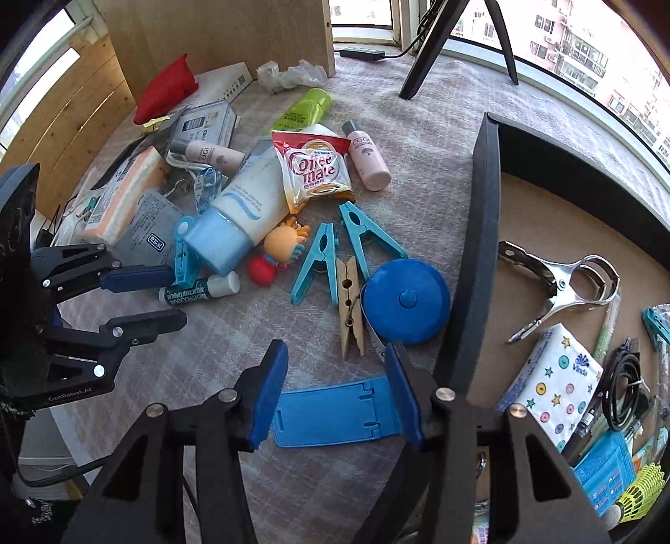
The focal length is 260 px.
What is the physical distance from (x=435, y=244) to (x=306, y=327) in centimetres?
9.7

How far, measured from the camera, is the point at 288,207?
0.535 ft

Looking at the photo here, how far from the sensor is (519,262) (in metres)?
0.136

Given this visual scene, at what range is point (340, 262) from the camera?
0.497 feet

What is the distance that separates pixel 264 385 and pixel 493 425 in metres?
0.080

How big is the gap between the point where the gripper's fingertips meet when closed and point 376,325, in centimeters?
2.5

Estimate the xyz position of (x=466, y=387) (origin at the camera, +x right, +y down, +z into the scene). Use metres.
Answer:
(0.053, 0.044, 0.088)

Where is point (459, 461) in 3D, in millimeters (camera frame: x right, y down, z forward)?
(31, 46, 47)

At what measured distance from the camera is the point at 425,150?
0.183 metres

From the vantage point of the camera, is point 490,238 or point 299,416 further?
point 299,416

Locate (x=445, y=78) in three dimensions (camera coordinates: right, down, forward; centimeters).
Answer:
(12.9, -23.6, 21.4)

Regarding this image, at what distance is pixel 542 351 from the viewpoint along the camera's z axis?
0.341 ft

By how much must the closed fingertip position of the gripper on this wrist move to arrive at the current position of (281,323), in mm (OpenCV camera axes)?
(-35, -9, 29)

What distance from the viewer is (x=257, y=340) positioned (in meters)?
0.157

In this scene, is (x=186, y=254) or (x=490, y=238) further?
(x=186, y=254)

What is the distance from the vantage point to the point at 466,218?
0.159 metres

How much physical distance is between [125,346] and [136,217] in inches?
4.66

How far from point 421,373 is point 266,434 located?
0.061 meters

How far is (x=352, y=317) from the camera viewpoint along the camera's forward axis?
14.0 centimetres

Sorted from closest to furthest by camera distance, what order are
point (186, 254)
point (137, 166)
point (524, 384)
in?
point (524, 384), point (186, 254), point (137, 166)

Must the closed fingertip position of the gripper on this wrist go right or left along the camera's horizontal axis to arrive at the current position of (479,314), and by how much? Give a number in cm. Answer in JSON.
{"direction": "right", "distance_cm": 6.0}

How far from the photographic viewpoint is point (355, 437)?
12.6 cm

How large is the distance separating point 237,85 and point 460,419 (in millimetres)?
396

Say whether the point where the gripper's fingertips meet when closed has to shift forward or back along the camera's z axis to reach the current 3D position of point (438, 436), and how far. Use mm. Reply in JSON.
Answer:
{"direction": "back", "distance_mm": 68}

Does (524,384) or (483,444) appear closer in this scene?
(483,444)

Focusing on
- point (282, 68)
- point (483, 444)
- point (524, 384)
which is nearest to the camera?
point (483, 444)

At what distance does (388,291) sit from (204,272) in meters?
0.127
